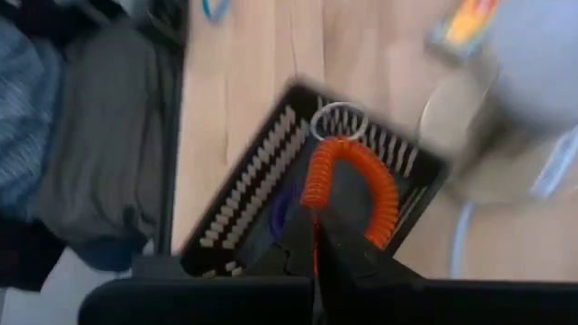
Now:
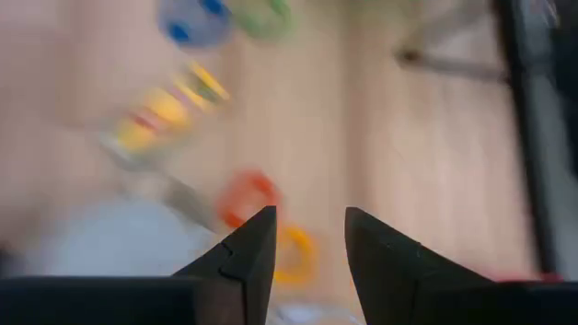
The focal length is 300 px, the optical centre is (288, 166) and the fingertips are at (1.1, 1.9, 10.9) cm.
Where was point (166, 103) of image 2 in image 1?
out of view
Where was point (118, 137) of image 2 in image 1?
[445, 27]
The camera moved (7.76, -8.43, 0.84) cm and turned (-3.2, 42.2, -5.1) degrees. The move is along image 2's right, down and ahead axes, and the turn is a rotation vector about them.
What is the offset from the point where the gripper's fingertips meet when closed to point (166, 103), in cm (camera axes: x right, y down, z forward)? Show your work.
Same point in image 1: out of view, so can't triangulate
Estimated depth ≈ 23.0 cm
Right of the camera = (x - centre x) · depth / focal length = (166 - 288) · 23.0 / 300 = -9.4 cm
Down from the camera = (y - centre y) · depth / focal length = (103 - 166) · 23.0 / 300 = -4.8 cm
Offset = (right, down, depth) - fingertips = (-9.4, -4.8, 23.0) - (1.1, 1.9, 10.9) = (-10.5, -6.7, 12.1) cm
Between the fingers? no
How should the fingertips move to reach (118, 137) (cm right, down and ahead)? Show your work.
Same point in image 1: (445, 27)
Lens distortion: small
Corrected for the turn = (445, 27) rotated by (3.2, -42.2, 5.1) degrees = (223, 24)
Shift in y = 24 - 137 = -113 px
Pixels from centre = 24 - 166 = -142 px
Depth = (focal length · move down - pixels from centre · move ahead) / shift = (300 · (-8.43) - (-142) · 0.84) / (-113) = (-2529 - (-119.28)) / (-113) = -2409.72 / (-113) = 21.3 cm
Right of the camera = (x - centre x) · depth / focal length = (118 - 288) · 21.3 / 300 = -12.1 cm
Down from the camera = (y - centre y) · depth / focal length = (137 - 166) · 21.3 / 300 = -2.1 cm
Offset = (right, down, depth) - fingertips = (-12.1, -2.1, 21.3) - (1.1, 1.9, 10.9) = (-13.2, -4.0, 10.4) cm
Between the fingers? no
